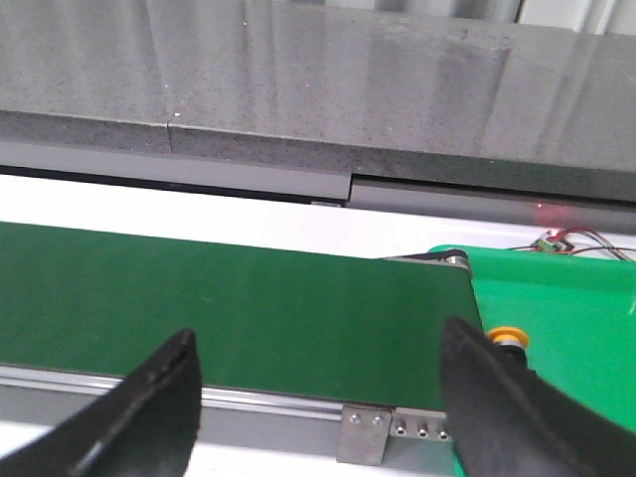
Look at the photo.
Prompt: How far apart are the surface at 66,291 and the surface at 318,308 in real space, point to point? (in centimeters)
Response: About 20.1 centimetres, straight-line.

Prompt: How much distance lies between the surface at 273,150 and the surface at 407,42, point to point? (in centimeters)
Response: About 45.3 centimetres, straight-line.

Prompt: What is the true 3D distance from the surface at 20,309 to the surface at 491,309? (in centimeters)
Response: Approximately 42.2 centimetres.

